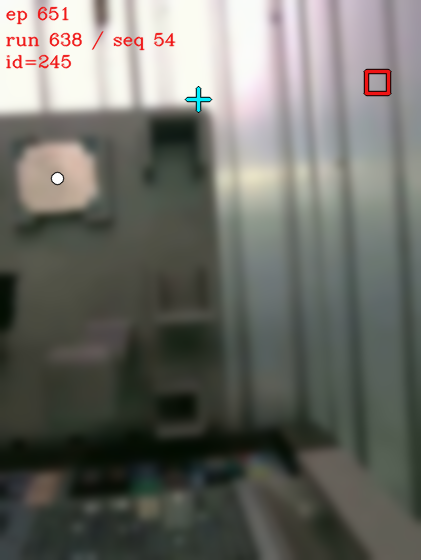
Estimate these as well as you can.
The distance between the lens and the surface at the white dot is 0.295m.
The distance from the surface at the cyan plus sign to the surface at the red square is 0.126m.
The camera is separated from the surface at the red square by 0.337m.
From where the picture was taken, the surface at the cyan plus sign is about 0.323m away.
